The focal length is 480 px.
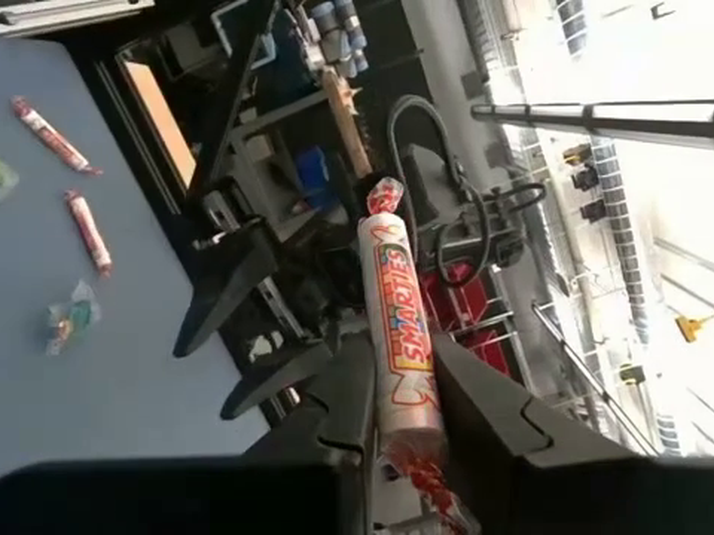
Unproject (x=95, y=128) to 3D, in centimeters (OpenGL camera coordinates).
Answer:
(-26.5, 14.1, -48.8)

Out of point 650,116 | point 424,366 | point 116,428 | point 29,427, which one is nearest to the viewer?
point 424,366

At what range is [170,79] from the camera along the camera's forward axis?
8.476 feet

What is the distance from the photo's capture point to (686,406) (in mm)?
4173

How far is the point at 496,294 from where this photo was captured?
4.616 m

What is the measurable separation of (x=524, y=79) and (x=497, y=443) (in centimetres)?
444.4

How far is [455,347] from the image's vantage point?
3.86 inches

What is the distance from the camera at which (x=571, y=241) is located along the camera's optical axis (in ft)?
14.715

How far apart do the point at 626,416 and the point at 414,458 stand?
5.238m

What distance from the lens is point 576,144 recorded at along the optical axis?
434.6cm

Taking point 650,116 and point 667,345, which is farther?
point 667,345

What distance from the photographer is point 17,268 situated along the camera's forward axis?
13.26 inches

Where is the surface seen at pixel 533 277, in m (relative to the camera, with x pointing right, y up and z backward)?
(1.689, -0.093, -4.612)

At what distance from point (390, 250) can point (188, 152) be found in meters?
0.645

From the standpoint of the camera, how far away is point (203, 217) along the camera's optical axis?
0.307 meters

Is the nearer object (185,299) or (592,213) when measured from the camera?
(185,299)

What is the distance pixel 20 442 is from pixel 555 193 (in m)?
4.710

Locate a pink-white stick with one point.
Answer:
(396, 321)
